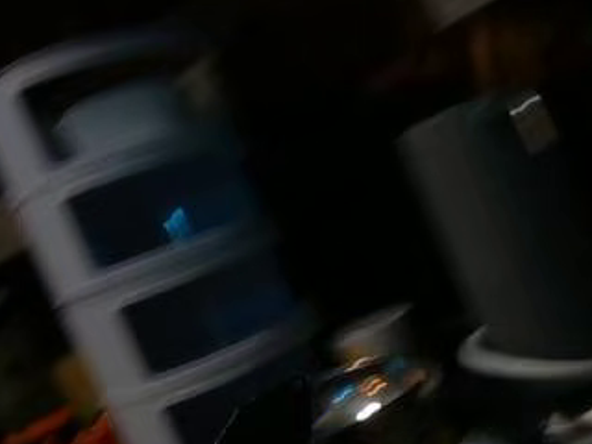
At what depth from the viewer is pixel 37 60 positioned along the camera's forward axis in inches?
29.59

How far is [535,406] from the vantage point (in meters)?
0.572

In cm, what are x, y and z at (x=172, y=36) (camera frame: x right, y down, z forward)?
(-12.0, -18.6, 79.4)

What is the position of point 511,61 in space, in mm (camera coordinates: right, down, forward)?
(192, -144, 657)

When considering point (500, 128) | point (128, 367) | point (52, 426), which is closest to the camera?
point (500, 128)

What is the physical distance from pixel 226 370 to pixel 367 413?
257 mm

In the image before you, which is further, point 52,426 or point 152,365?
point 52,426

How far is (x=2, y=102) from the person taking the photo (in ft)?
2.481

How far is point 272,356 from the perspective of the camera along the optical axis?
0.713 metres

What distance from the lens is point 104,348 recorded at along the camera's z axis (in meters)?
0.725

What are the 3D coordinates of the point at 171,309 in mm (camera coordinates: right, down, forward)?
(-116, 83, 715)

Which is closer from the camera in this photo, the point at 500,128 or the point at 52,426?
the point at 500,128

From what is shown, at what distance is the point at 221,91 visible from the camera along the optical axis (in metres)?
0.853

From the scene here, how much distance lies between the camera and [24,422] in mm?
1005

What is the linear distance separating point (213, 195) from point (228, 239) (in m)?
0.101

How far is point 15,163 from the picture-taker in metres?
0.757

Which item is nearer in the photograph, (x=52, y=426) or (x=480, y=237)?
(x=480, y=237)

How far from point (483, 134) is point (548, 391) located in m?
0.206

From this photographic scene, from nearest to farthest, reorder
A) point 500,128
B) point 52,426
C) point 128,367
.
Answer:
point 500,128 → point 128,367 → point 52,426

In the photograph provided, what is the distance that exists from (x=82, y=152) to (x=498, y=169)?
1.354ft

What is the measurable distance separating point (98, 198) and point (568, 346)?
45.8 cm

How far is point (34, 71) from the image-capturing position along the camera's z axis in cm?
74.8

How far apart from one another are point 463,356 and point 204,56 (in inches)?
17.21
